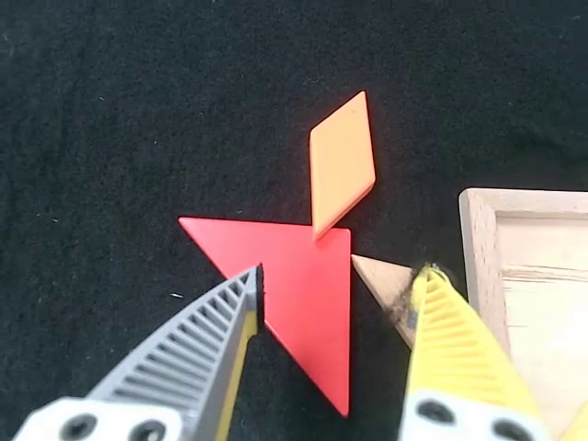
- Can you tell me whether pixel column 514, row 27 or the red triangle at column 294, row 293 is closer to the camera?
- The red triangle at column 294, row 293 is in front.
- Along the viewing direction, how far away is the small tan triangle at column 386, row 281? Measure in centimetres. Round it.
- Looks like 16 centimetres.
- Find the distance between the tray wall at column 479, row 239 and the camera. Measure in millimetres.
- It's roughly 168 millimetres from the lens.
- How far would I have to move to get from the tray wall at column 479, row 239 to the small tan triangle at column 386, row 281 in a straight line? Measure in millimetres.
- Best guess: 41 millimetres.
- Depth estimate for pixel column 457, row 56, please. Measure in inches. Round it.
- 8 inches.
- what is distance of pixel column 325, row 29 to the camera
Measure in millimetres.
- Around 207 millimetres.
